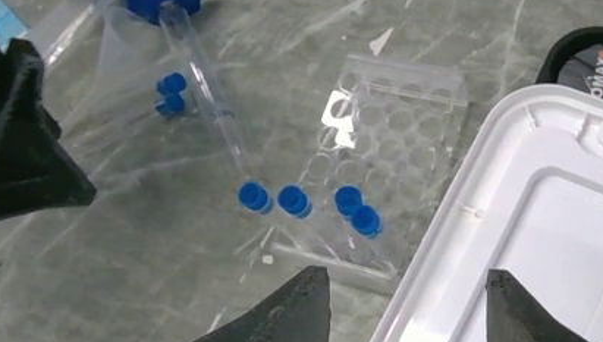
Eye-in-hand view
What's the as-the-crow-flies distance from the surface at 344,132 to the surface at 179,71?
Roughly 13.9cm.
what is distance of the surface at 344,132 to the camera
Roughly 41.8cm.
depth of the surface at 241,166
Roughly 43.6cm.
